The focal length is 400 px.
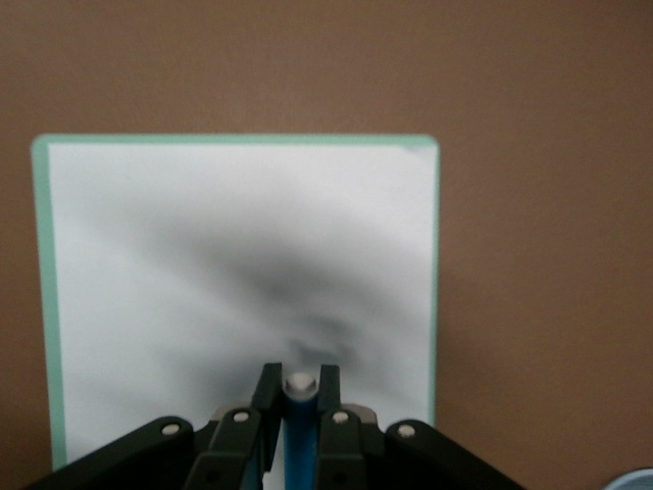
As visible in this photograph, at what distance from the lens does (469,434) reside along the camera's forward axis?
23.6 cm

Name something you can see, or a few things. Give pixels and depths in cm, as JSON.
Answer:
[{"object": "blue marker", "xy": [300, 430], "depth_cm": 15.2}]

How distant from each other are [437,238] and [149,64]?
183 millimetres

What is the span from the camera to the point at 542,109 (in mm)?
221

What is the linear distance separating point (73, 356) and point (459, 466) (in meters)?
0.21

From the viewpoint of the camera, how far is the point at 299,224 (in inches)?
8.62

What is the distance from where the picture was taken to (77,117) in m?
0.21

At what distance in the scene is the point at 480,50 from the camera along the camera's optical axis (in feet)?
0.71

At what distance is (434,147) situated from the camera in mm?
219

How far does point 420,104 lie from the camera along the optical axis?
21.8 centimetres

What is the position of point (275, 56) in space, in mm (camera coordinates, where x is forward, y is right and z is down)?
(213, -29, -103)

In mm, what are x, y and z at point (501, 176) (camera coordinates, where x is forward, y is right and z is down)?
(223, 98, -40)

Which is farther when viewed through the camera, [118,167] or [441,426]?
[441,426]

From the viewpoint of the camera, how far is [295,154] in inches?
8.50

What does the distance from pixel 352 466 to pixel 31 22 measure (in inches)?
10.23

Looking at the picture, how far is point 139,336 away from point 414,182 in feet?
0.58
